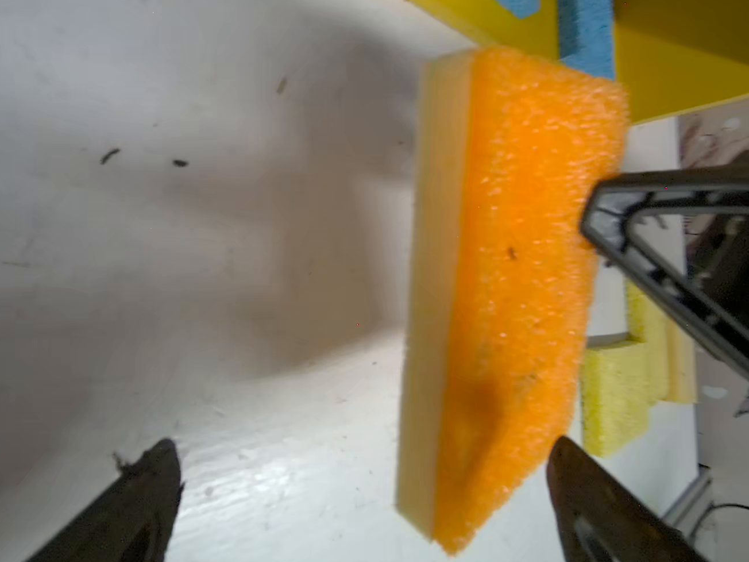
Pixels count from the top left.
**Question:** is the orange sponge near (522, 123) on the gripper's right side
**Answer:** Yes

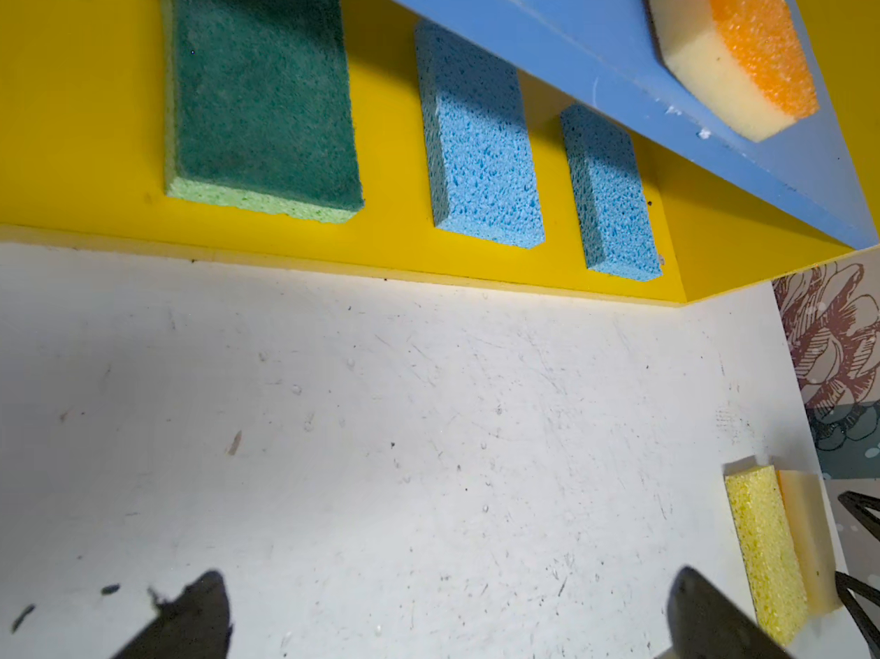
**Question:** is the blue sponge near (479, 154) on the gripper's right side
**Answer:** Yes

